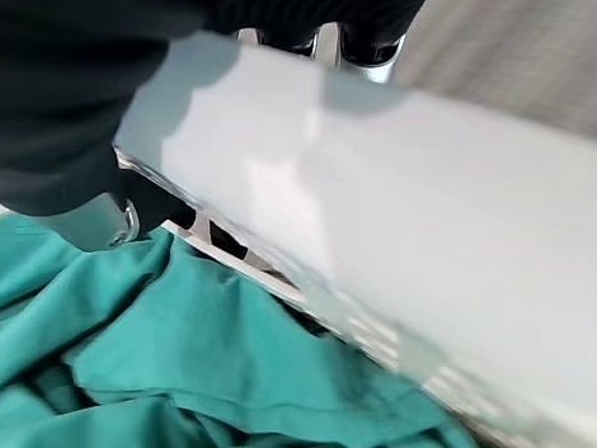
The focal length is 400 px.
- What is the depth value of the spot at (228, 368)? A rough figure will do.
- 12 cm
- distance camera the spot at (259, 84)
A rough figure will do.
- 6 cm
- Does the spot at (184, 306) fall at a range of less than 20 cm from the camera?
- yes
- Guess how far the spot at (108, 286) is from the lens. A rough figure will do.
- 14 cm
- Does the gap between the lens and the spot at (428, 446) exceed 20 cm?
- no
